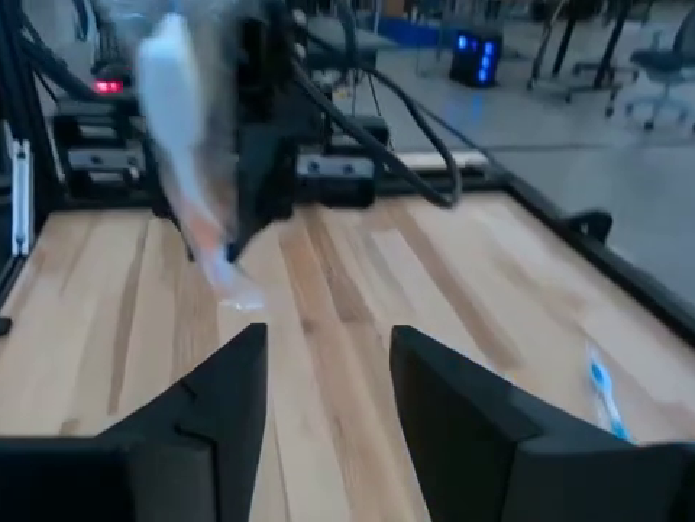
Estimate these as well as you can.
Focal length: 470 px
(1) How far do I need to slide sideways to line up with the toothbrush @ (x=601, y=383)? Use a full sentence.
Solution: Centering the tool tip on the toothbrush @ (x=601, y=383) calls for a sideways translation of 28.6 cm right.
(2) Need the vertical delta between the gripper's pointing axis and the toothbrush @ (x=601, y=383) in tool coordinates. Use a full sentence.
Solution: The gripper's vertical error to the toothbrush @ (x=601, y=383), expressed in its own frame, is 20.5 cm down.
